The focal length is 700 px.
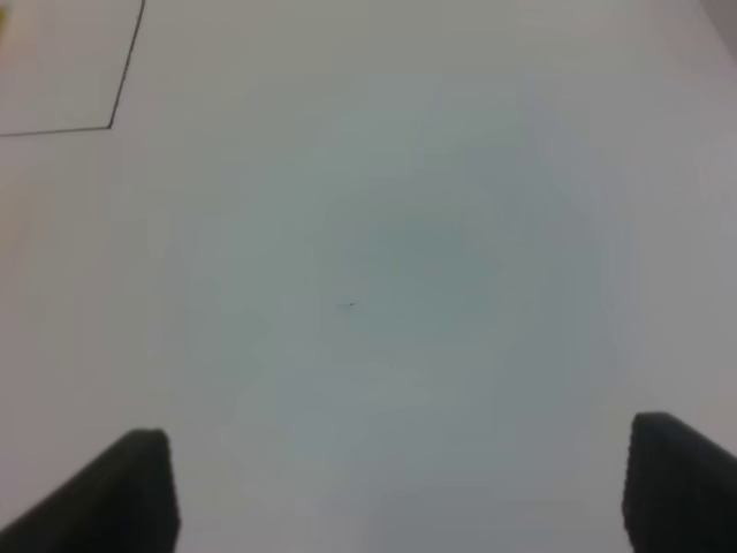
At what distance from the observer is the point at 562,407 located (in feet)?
1.231

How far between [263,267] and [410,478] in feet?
0.532

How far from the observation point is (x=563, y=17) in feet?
1.959

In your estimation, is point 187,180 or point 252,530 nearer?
point 252,530

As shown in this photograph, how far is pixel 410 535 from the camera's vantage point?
1.101 feet

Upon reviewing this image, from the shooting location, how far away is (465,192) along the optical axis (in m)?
0.474

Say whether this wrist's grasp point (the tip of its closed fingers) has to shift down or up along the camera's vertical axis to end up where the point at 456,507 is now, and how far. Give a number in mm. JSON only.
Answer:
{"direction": "down", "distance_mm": 82}

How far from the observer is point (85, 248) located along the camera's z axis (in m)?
0.451

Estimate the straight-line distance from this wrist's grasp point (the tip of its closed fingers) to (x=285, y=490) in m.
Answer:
0.247

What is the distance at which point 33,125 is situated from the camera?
1.726 feet

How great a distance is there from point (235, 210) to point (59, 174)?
0.131 m

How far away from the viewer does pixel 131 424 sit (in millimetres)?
374

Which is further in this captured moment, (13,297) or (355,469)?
(13,297)

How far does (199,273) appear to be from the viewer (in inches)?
17.15

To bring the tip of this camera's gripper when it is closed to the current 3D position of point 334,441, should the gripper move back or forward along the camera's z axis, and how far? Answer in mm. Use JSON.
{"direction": "forward", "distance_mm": 245}

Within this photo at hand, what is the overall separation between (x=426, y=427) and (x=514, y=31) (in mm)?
368

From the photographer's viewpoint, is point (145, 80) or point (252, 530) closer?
point (252, 530)

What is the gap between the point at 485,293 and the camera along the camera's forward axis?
1.386 ft

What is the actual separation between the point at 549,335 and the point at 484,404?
60 millimetres

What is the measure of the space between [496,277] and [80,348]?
0.248 m

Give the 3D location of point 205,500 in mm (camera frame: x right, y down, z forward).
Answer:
(-81, 110, 348)

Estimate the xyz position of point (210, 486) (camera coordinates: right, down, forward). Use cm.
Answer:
(-8.0, 10.4, 35.2)

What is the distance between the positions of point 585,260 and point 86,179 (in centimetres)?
33.9

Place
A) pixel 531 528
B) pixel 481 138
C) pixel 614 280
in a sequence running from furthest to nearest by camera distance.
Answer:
1. pixel 481 138
2. pixel 614 280
3. pixel 531 528

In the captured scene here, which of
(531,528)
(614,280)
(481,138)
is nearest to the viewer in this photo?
(531,528)

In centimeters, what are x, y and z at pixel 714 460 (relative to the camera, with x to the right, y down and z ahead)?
(4.7, 2.5, 9.7)

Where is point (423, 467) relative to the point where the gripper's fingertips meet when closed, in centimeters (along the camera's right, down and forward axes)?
(2.4, 6.6, 23.6)
